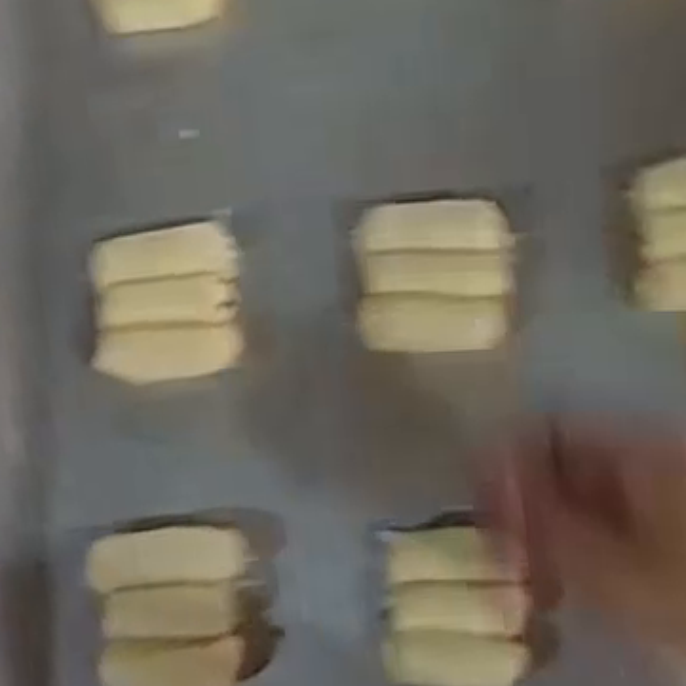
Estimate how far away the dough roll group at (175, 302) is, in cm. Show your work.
Opposite edges: (166, 226), (166, 383)
Actual span: about 8.1 cm
Apparent span = 383 - 226 = 157 px
Focal length: about 1240 px
Depth = focal length * actual span / apparent span = 1240 * 8.1 / 157 = 64.0 cm
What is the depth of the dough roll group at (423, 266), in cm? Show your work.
Opposite edges: (358, 275), (514, 275)
Actual span: about 7.9 cm
Apparent span = 514 - 358 = 156 px
Depth = focal length * actual span / apparent span = 1240 * 7.9 / 156 = 62.8 cm
